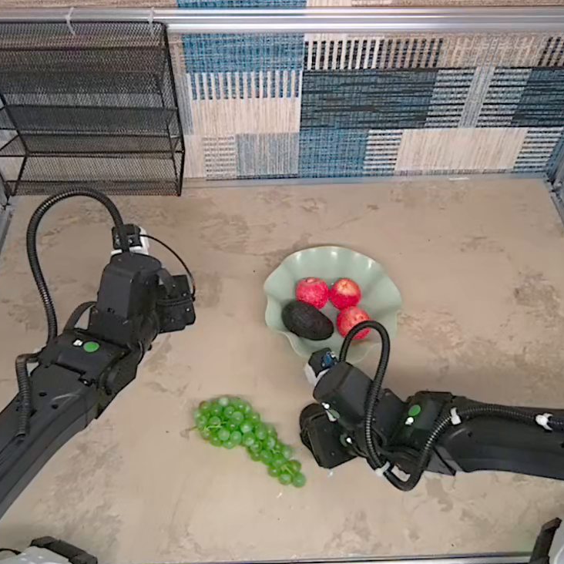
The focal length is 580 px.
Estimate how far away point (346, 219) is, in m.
1.182
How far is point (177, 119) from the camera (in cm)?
110.0
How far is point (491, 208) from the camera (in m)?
1.200
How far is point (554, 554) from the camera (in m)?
0.635
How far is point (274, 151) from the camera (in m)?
1.218
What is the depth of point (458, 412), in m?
0.603
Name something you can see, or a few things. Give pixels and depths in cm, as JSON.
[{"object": "black wire mesh shelf", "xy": [59, 108], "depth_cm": 112.1}]
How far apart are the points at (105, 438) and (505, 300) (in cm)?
71.6
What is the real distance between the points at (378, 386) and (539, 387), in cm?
41.7
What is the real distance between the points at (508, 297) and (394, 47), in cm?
49.2
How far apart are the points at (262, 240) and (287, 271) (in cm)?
14.5
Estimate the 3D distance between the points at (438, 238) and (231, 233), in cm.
40.5
